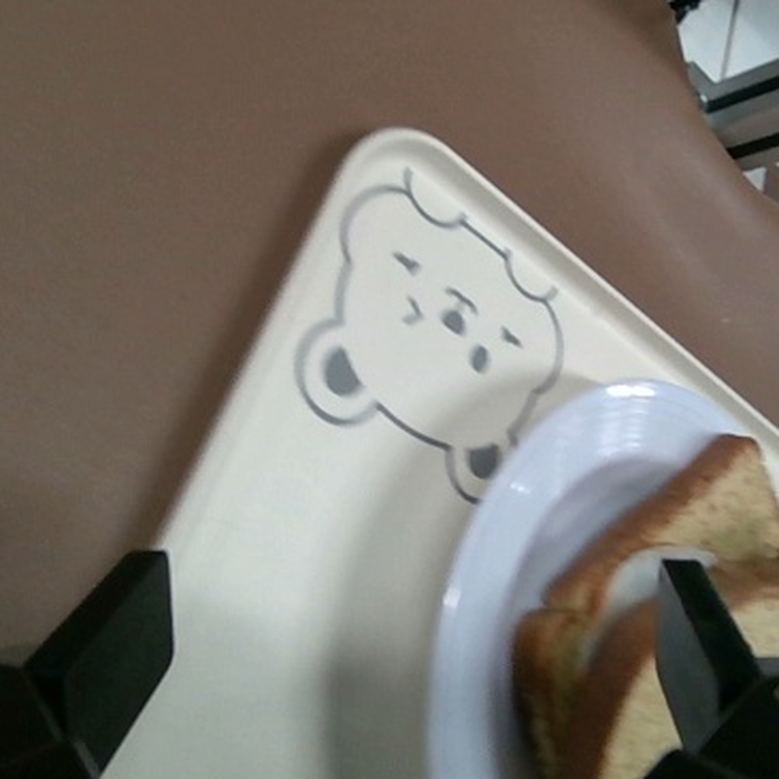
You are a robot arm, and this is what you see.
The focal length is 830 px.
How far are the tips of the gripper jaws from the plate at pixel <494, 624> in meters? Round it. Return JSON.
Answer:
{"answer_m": 0.13}
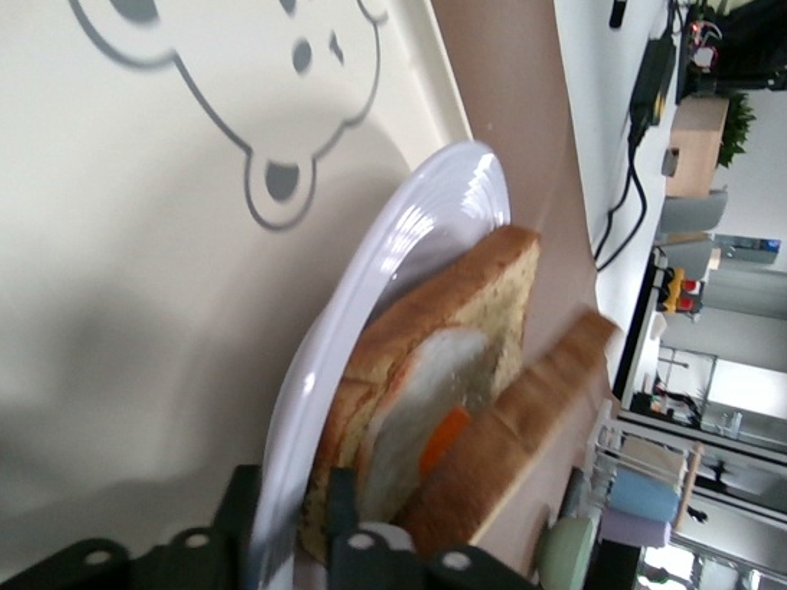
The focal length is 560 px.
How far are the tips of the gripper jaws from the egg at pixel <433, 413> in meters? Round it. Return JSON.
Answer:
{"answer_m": 0.07}
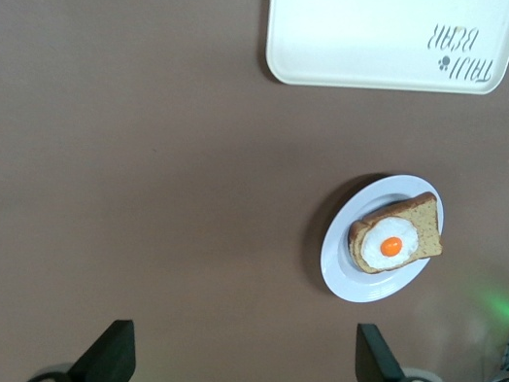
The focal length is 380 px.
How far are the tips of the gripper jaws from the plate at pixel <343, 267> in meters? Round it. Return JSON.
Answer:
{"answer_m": 0.44}
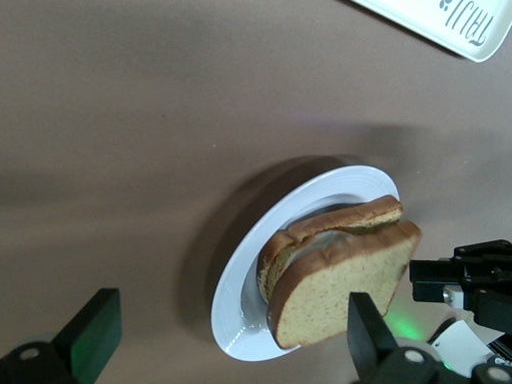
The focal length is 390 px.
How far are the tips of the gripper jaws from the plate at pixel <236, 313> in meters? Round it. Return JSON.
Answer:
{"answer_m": 0.18}
